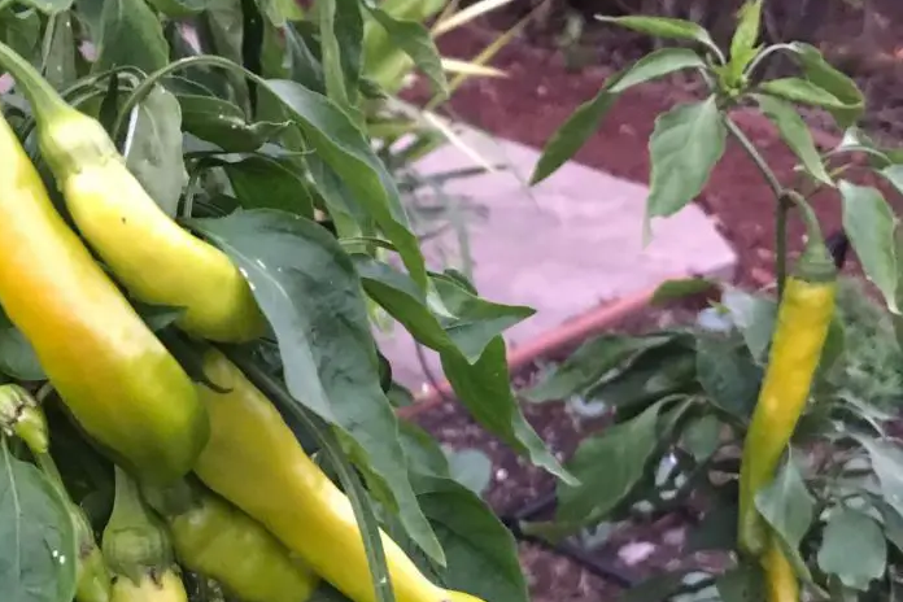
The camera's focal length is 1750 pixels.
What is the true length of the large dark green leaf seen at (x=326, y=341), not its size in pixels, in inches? 3.7 inches
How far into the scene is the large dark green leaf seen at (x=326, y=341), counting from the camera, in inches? 16.6 inches
